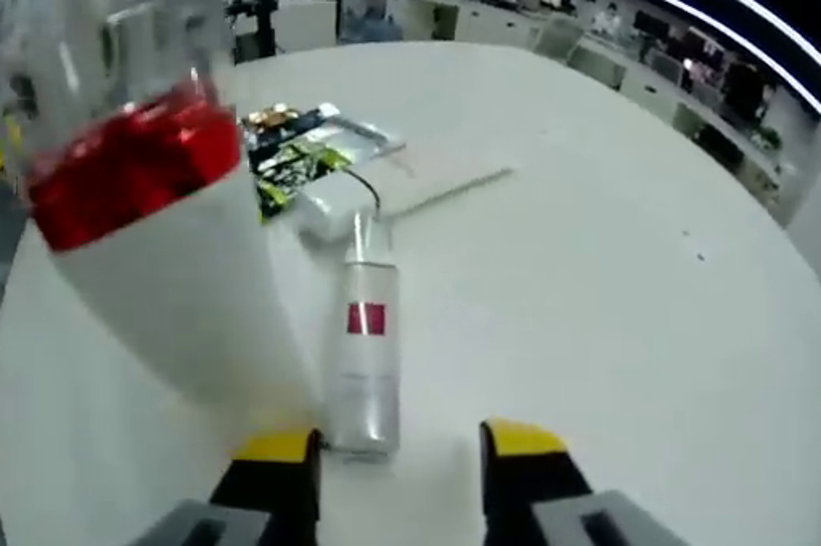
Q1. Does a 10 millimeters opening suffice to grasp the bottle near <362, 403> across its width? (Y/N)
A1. N.

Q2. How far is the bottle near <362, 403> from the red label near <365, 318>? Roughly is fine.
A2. Somewhere around 34 millimeters.

